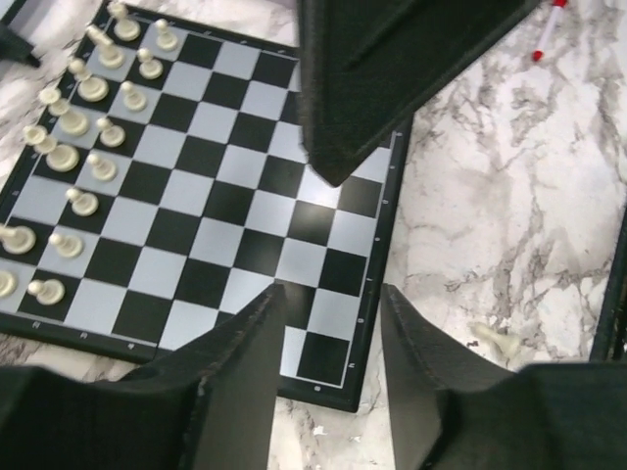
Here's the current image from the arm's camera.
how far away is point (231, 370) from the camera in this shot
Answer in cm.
7.9 centimetres
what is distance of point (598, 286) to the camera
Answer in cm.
33.6 centimetres
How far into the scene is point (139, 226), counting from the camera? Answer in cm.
32.0 centimetres
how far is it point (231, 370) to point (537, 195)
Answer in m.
0.357 metres
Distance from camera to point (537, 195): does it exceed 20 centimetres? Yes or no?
Yes
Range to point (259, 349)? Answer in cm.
10.2 centimetres
